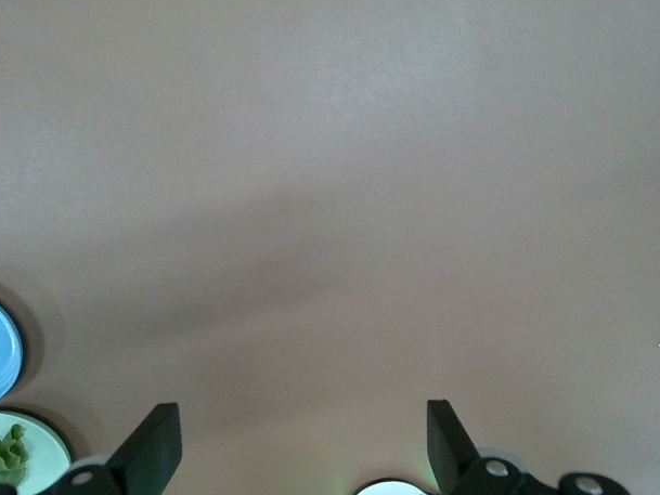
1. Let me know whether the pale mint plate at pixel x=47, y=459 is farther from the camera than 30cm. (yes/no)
Yes.
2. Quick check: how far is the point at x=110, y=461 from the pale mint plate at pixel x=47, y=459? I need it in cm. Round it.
About 70cm.
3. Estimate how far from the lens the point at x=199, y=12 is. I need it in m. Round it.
About 0.50m.
